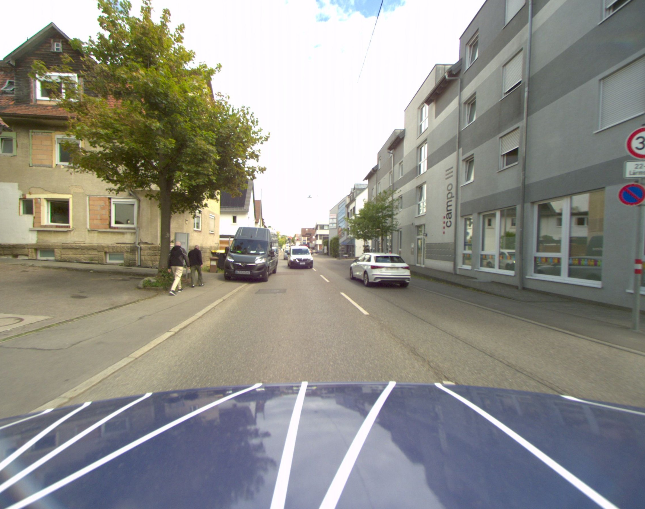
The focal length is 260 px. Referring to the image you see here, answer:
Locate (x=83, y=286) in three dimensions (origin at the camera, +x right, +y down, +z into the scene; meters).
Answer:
(-8.25, 1.10, 8.39)

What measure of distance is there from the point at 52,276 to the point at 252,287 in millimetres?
7601

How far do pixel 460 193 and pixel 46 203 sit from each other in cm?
2166

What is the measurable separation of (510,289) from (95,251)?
19.5m

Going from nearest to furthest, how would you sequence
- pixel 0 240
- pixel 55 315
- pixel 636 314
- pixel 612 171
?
pixel 55 315 → pixel 636 314 → pixel 612 171 → pixel 0 240

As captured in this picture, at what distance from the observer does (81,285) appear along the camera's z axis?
8.50 m

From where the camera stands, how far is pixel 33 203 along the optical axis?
12467 mm

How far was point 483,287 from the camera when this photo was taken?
35.9 ft

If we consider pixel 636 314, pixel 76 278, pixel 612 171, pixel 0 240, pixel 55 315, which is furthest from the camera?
pixel 0 240

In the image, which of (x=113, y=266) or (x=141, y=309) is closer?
(x=141, y=309)

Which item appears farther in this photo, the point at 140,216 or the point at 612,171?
the point at 140,216

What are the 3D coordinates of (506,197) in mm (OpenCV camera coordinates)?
(7115, -2231, 10638)

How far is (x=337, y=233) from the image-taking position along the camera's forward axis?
56047mm

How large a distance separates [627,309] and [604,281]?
75cm

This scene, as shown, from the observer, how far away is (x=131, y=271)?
1254 cm

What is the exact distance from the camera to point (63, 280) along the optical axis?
8.96 metres

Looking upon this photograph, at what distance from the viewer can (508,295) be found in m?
9.38

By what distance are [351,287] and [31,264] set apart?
15589 mm

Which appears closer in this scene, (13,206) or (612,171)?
(612,171)

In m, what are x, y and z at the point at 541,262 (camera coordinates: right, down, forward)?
(7.30, 0.26, 9.29)

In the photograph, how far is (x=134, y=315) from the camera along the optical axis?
6055mm

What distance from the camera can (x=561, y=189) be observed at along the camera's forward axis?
839 centimetres

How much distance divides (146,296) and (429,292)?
10084 mm
